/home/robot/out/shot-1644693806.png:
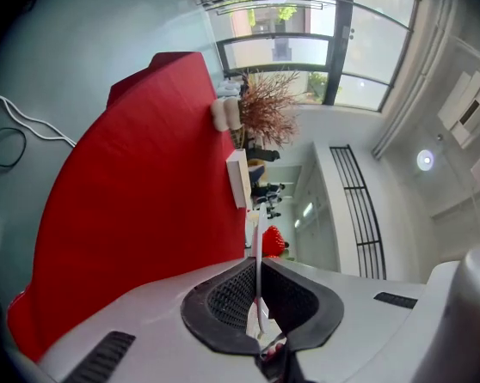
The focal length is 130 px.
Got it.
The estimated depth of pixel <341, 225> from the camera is 2.39 metres.
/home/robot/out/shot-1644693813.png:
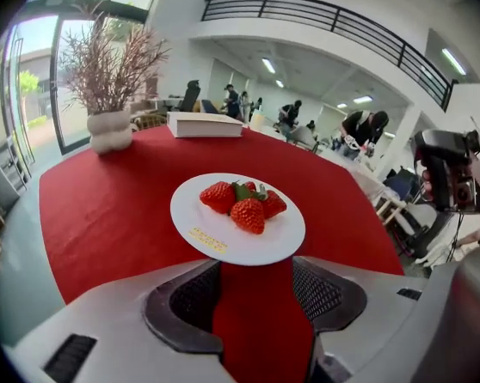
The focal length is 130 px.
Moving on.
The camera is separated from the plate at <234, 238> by 0.13 metres.
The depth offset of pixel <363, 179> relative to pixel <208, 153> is 0.68 metres.
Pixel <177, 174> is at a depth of 0.20 metres.
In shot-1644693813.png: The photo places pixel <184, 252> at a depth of 0.11 metres.
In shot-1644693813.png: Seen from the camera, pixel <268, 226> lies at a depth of 0.14 metres.
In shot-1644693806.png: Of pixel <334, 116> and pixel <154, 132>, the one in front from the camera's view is pixel <154, 132>.
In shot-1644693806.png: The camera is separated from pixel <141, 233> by 0.14 metres.
